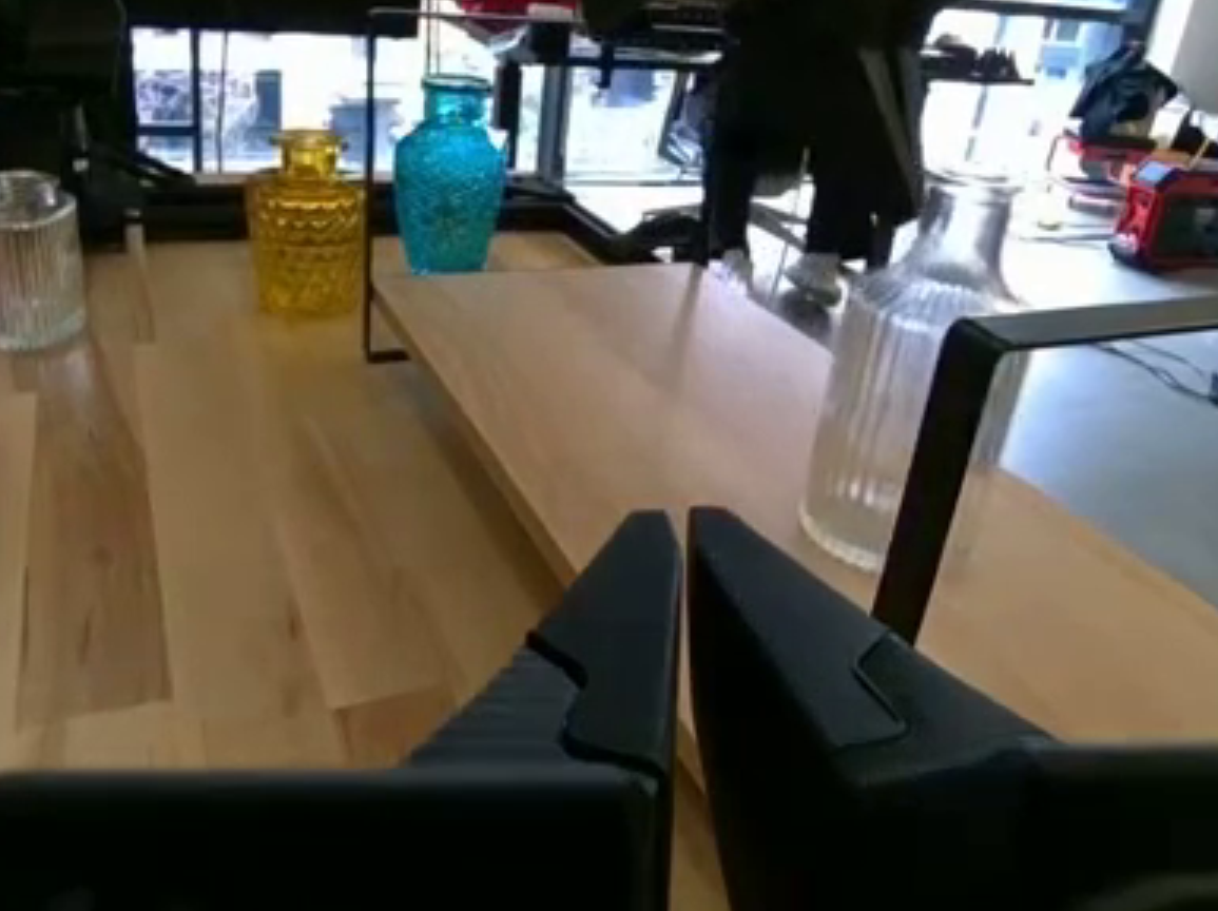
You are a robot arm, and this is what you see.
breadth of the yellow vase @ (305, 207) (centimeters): 6
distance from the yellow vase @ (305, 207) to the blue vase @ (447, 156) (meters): 0.10
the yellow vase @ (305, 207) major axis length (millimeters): 112
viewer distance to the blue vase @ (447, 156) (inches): 25
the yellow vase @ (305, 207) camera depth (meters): 0.59
